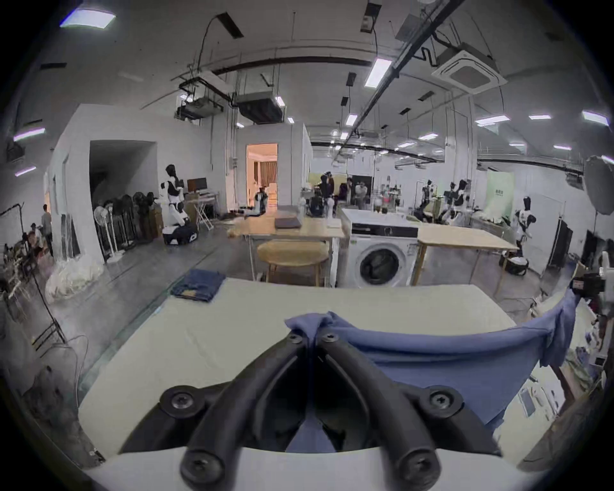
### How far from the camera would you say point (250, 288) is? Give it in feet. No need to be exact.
Close to 3 ft.

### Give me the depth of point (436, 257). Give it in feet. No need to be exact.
The camera is 9 ft from point (436, 257).

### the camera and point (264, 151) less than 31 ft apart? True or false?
true

